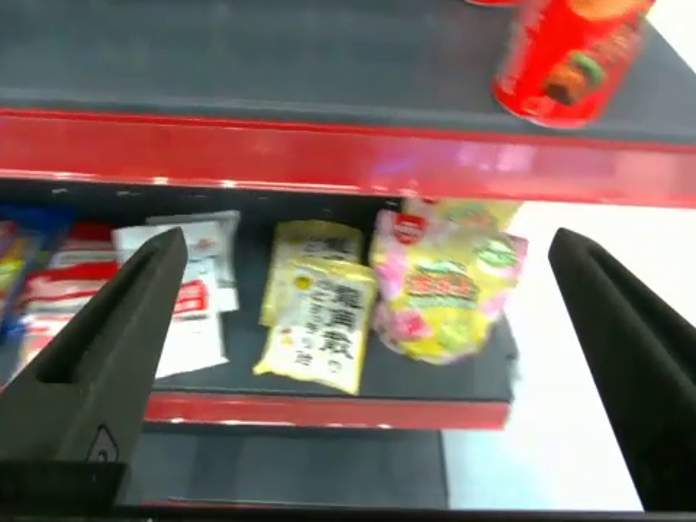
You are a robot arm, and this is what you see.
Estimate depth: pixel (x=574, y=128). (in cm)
Approx. 28.3 centimetres
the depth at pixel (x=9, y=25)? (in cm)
Approx. 32.3 centimetres
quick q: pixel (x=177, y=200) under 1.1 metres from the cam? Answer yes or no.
Yes
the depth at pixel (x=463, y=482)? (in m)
Approx. 1.131 metres
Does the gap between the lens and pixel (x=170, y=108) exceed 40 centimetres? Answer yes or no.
No
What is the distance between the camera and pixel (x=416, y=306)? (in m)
Approx. 0.590 metres
